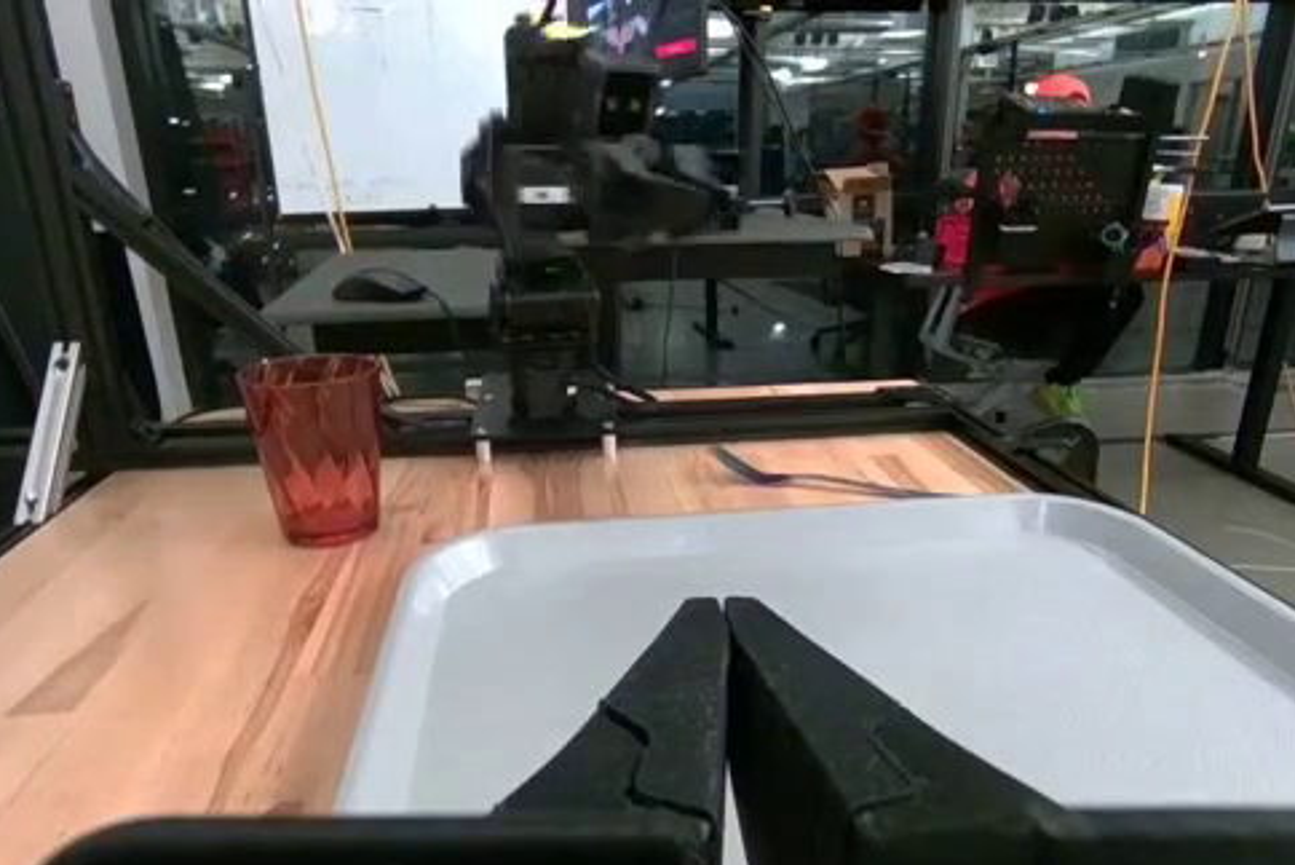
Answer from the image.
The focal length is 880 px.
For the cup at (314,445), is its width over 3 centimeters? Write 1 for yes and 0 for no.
1
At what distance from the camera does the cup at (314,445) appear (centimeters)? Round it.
53
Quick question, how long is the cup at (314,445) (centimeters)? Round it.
13
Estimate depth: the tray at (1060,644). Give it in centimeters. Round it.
45
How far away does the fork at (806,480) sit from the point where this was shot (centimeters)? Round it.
66
